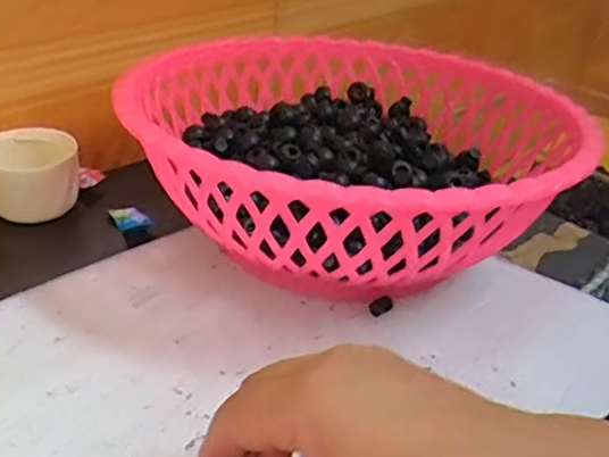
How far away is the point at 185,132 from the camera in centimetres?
52.3

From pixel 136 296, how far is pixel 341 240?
0.458 ft

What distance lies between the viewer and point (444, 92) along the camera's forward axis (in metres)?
0.584

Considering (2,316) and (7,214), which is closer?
(2,316)

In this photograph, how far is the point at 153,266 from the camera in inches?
17.87

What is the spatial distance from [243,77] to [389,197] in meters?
0.279

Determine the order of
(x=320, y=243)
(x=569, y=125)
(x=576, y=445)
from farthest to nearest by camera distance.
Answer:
(x=569, y=125)
(x=320, y=243)
(x=576, y=445)

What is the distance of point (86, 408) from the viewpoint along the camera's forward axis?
1.138 ft

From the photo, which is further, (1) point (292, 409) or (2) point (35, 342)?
(2) point (35, 342)

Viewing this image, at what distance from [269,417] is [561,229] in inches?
15.67

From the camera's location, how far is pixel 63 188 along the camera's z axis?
0.492 m

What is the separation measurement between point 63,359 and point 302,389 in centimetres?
19.5

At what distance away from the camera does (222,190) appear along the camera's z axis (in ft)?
1.207

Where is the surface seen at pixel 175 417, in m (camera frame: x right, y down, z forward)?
(-0.064, 0.094, 0.347)

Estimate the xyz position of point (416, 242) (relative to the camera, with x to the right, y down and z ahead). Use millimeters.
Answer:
(59, 7, 369)

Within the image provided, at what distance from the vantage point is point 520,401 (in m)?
0.384

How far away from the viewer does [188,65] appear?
0.539 m

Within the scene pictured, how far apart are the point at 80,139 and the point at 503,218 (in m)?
0.374

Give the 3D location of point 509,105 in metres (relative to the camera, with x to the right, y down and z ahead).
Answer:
(0.158, -0.095, 0.543)

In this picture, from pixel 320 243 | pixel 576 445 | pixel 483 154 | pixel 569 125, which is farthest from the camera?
pixel 483 154

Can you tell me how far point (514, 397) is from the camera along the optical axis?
388 millimetres

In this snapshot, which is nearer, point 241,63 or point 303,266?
point 303,266

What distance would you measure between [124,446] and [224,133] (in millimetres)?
254
